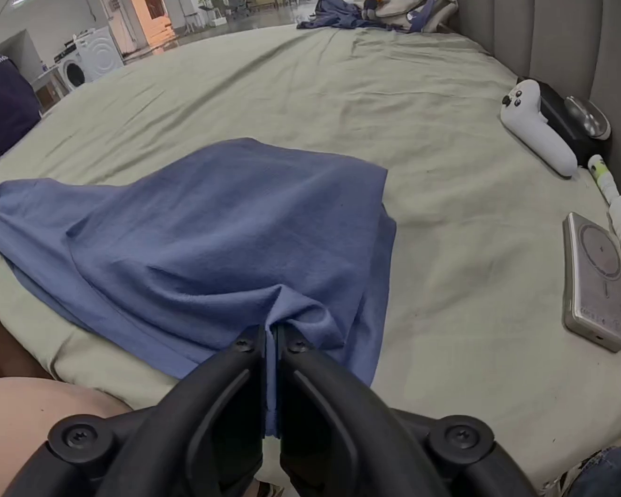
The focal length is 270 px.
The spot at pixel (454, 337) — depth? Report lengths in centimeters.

12.6 cm.

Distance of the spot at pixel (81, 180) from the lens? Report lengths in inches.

10.1 in from the camera.

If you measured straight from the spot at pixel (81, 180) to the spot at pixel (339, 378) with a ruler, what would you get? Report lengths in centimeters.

The distance is about 37.8 cm.

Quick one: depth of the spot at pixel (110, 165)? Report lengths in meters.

It's roughly 0.265 m from the lens.

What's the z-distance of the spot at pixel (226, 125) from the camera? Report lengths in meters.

0.280 m, roughly.

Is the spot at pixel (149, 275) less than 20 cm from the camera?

Yes.

